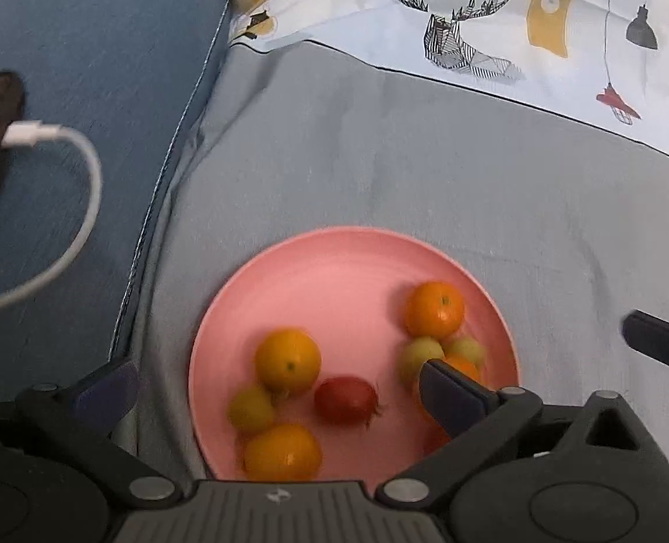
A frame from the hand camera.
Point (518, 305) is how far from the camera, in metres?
0.308 m
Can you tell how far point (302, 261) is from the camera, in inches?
11.1 in
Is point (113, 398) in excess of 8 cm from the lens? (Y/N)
Y
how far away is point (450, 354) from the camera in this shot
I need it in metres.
0.260 m
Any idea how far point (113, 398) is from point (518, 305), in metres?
0.283 m
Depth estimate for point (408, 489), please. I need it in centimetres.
6.3 cm
